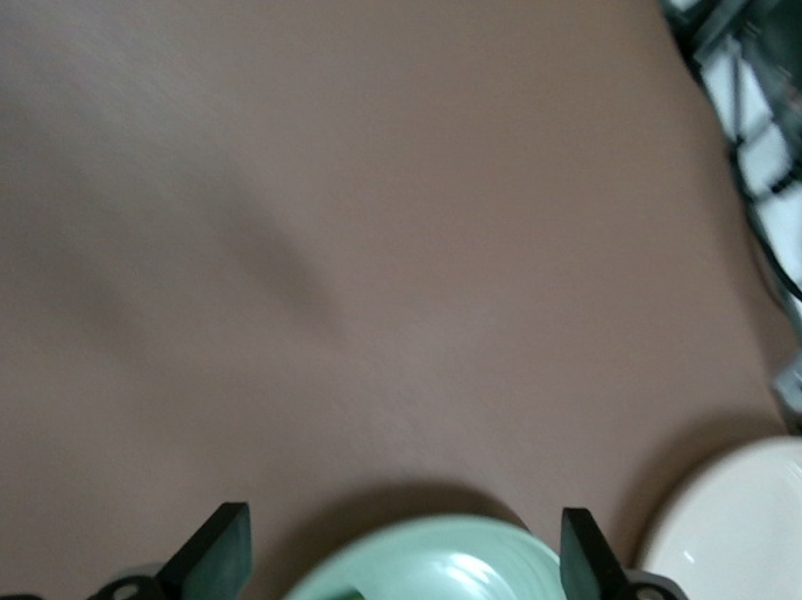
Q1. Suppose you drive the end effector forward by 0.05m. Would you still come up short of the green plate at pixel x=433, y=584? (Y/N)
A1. Y

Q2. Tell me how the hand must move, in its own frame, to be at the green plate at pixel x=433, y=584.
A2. right 0.007m / down 0.089m / forward 0.121m

